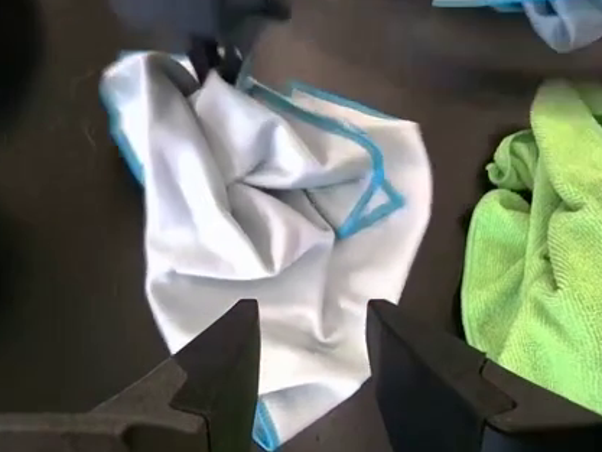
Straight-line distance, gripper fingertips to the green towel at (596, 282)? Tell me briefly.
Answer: It measures 19.4 centimetres.
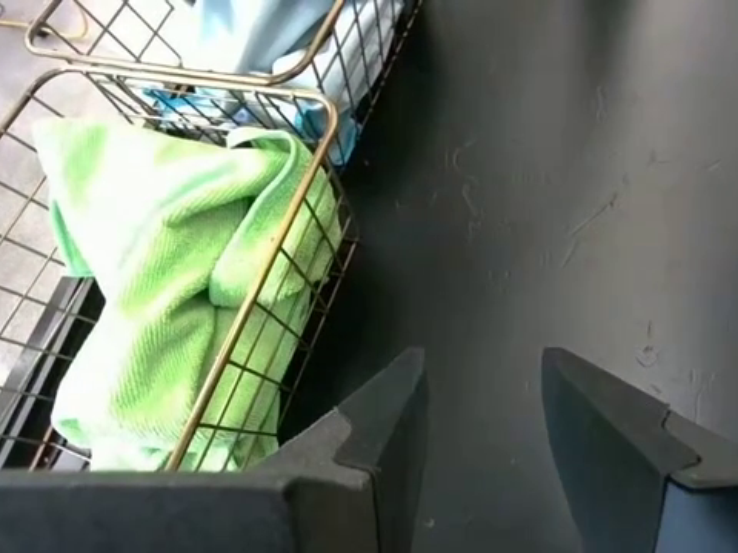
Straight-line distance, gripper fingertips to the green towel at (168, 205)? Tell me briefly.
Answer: It measures 22.2 centimetres.
